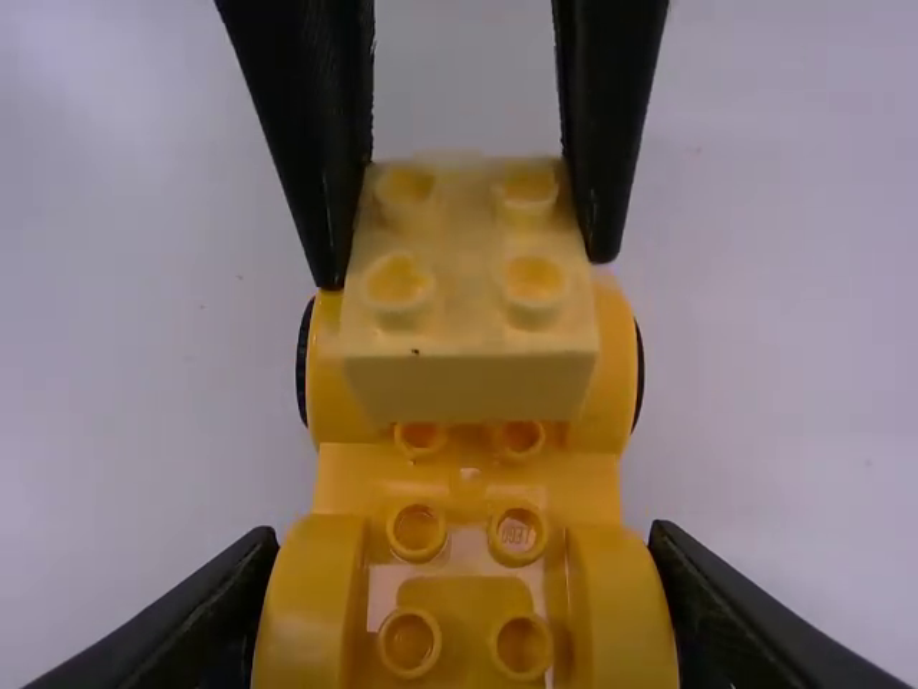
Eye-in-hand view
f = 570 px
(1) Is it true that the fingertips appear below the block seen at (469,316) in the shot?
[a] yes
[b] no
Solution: a
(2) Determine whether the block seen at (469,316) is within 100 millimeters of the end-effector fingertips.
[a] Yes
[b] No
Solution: a
